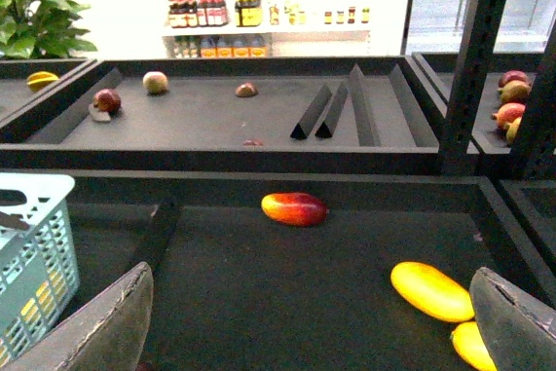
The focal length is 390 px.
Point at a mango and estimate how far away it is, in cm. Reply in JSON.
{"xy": [300, 209], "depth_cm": 74.9}
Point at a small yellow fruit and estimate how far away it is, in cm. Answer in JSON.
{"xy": [421, 284], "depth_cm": 56.8}
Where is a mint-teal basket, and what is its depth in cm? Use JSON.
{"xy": [22, 273], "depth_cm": 47.2}
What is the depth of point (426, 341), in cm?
53.7
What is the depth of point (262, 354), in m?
0.539
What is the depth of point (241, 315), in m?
0.596
